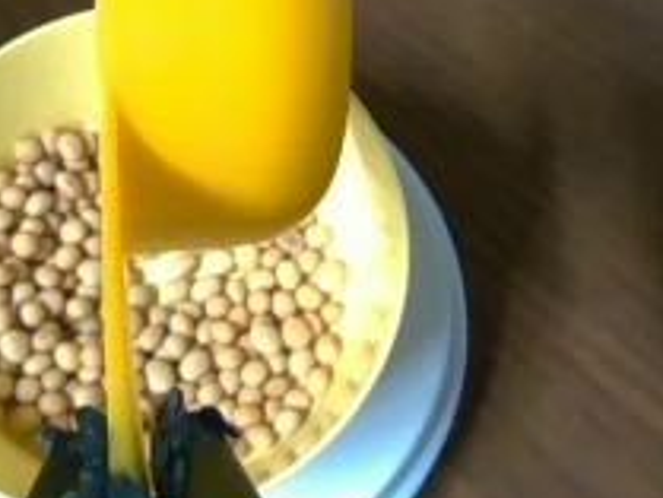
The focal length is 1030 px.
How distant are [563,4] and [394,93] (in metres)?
0.059

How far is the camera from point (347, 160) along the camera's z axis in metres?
0.237

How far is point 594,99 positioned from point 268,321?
0.130 metres

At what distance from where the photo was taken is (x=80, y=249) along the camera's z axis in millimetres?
253

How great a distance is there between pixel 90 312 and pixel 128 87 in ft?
0.496

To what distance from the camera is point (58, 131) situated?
0.844ft

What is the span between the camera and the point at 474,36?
12.96 inches

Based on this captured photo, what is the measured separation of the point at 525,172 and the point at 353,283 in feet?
0.274

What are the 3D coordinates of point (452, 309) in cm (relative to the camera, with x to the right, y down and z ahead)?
(2.8, 1.4, 26.5)

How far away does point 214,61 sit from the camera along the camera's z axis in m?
0.106

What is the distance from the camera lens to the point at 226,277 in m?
0.258

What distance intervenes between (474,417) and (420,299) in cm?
4.7

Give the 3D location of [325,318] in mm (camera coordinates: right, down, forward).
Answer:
(-3, 16, 254)

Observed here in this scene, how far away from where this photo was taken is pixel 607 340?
0.980 ft

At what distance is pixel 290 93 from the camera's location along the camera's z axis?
0.110m

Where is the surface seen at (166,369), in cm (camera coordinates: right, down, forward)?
(-3.9, 2.8, 24.3)

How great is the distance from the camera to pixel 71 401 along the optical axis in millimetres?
238
